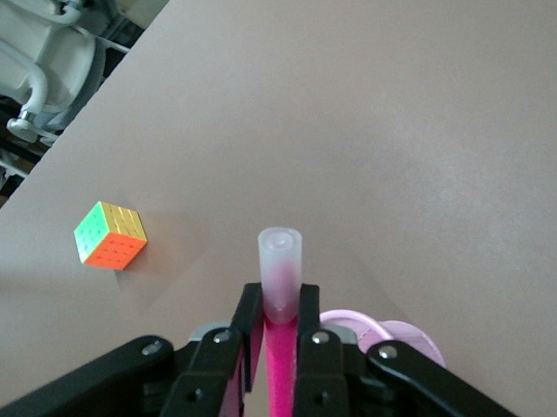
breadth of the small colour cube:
82 mm
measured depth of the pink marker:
141 mm
